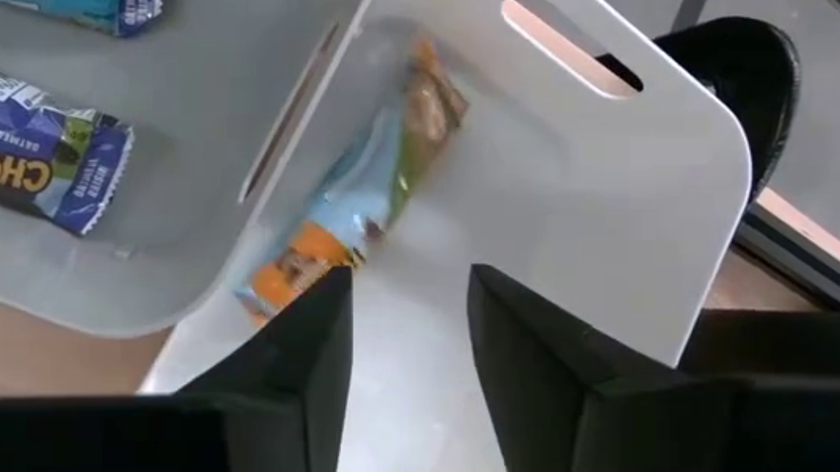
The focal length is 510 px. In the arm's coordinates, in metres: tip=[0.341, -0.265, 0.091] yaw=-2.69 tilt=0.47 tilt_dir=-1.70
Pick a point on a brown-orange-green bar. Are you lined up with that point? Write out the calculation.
Brown-orange-green bar: at (361, 196)
Going straight down, the gripper lands at: (340, 255)
Error right in the picture ≈ 0.009 m
Error up in the picture ≈ 0.020 m
Picture right, in the arm's axes = (cos(yaw), sin(yaw)) = (cos(-2.69), sin(-2.69)) = (-0.900, -0.436)
Picture up, in the arm's axes = (-sin(yaw), cos(yaw)) = (0.436, -0.900)
Move = error right · picture right + error up · picture up = 0.009 · (-0.900, -0.436) + 0.020 · (0.436, -0.900) = (0.001, -0.022) m
Goal = tip + move = (0.341, -0.265) + (0.001, -0.022) = (0.342, -0.287) m
Length of the move = √(0.001² + (-0.022)²) = 0.022 m
Lined up (within 0.02 m)? 0.022 ≥ 0.02, so no
